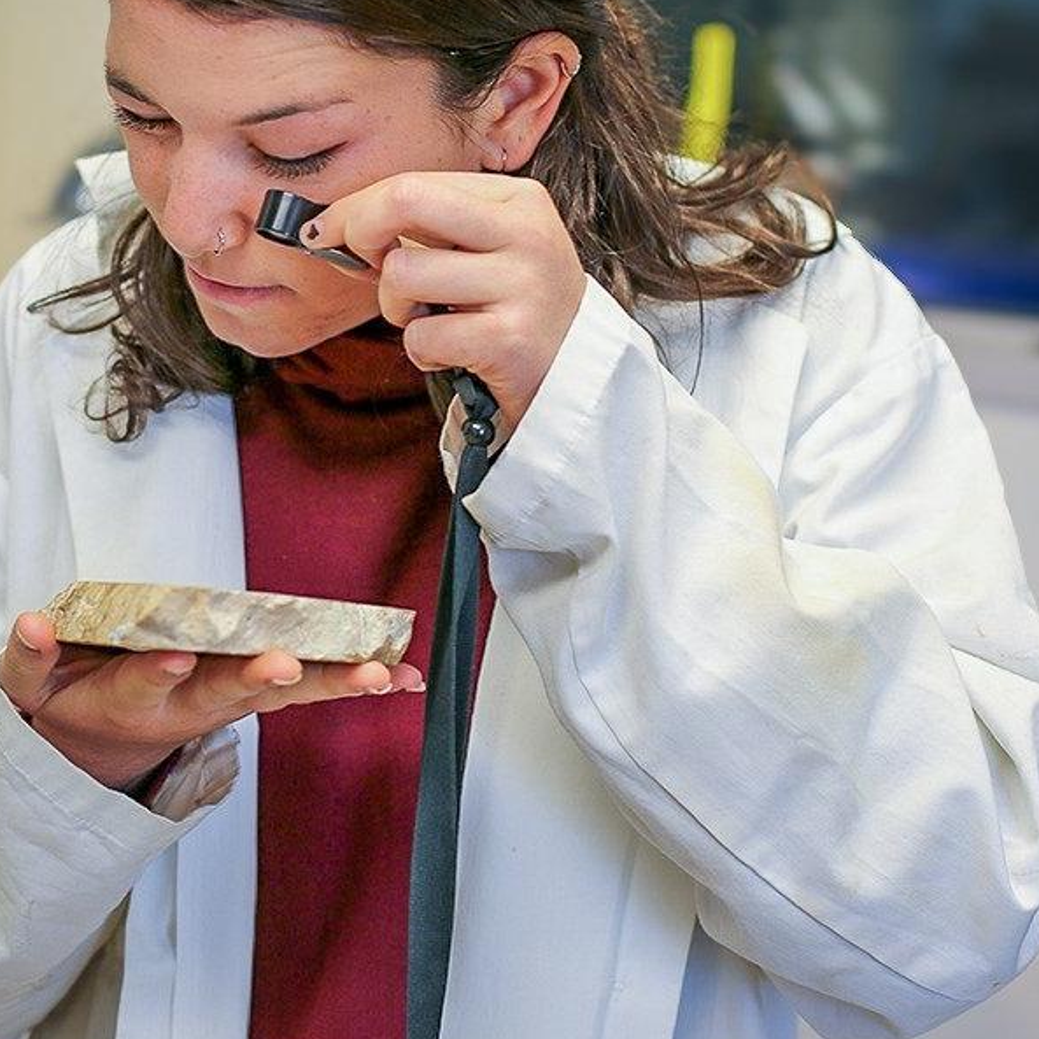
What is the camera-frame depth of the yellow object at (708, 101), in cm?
213.7
